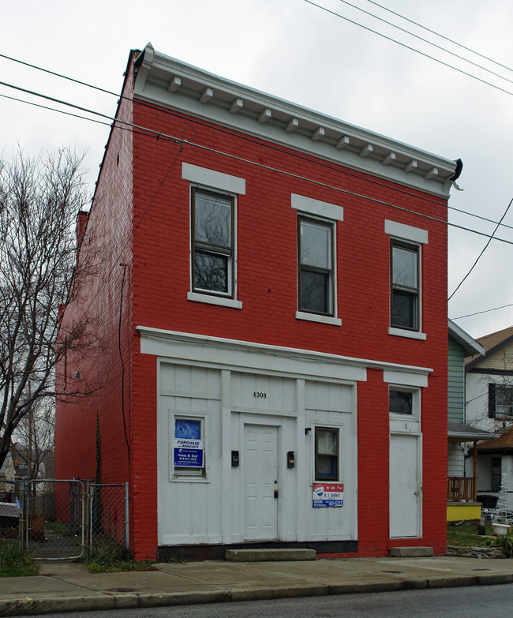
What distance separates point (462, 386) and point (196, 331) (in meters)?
18.3

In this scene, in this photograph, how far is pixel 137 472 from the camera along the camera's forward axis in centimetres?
1195

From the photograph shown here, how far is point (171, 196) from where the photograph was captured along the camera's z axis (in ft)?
42.6

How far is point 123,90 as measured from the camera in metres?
13.7

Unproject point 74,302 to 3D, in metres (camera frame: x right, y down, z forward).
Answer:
(-4.74, -0.16, 19.75)

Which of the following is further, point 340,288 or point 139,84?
point 340,288

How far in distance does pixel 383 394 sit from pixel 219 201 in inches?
207

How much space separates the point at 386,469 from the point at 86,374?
7.24 meters

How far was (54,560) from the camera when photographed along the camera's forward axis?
11.6 metres

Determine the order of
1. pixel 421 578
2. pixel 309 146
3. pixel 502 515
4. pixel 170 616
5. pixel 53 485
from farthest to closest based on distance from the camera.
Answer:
pixel 502 515 → pixel 53 485 → pixel 309 146 → pixel 421 578 → pixel 170 616

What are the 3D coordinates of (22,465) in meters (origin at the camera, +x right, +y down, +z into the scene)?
(-17.96, 12.00, 58.19)

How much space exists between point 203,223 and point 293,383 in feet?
11.2

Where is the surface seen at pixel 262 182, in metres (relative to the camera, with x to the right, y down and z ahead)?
(0.11, -2.37, 14.23)

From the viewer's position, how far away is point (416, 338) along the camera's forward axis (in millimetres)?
16281

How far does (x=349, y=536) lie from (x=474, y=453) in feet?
48.4

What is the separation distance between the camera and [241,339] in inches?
529

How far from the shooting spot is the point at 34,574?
33.1ft

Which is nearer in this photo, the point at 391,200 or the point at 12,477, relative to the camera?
the point at 391,200

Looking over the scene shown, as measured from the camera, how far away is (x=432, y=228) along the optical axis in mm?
16938

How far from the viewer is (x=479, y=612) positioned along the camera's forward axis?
8867mm

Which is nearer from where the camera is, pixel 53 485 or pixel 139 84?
pixel 139 84

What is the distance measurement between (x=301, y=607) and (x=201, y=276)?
243 inches

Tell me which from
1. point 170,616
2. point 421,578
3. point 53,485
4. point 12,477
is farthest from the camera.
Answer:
point 12,477
